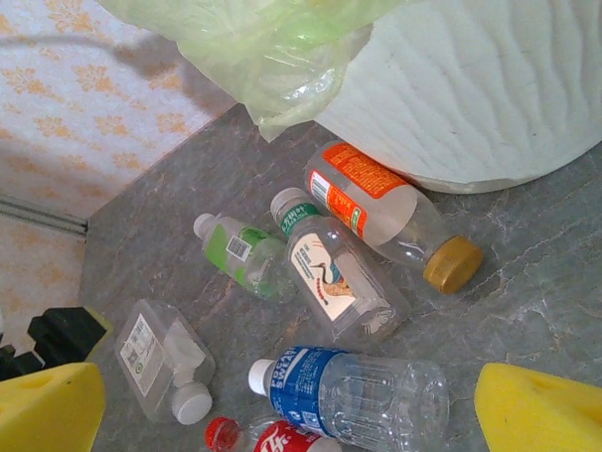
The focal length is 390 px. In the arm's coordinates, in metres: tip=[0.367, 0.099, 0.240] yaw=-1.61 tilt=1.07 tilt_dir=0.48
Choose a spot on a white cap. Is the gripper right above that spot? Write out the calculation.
White cap: at (192, 401)
Where the gripper would land: (522, 393)
Error right in the picture ~ -0.313 m
Error up in the picture ~ -0.004 m
Picture right, in the arm's axes = (cos(yaw), sin(yaw)) = (cos(-1.61), sin(-1.61)) = (-0.039, -0.999)
Picture up, in the arm's axes = (-sin(yaw), cos(yaw)) = (0.999, -0.039)
Move = error right * picture right + error up * picture up = -0.313 * (-0.039, -0.999) + (-0.004) * (0.999, -0.039) = (0.008, 0.313) m
Goal = tip + move = (0.367, 0.099) + (0.008, 0.313) = (0.375, 0.412) m
Length of the move = sqrt(0.008**2 + 0.313**2) = 0.313 m
Lined up (within 0.02 m)? 0.313 >= 0.02, so no
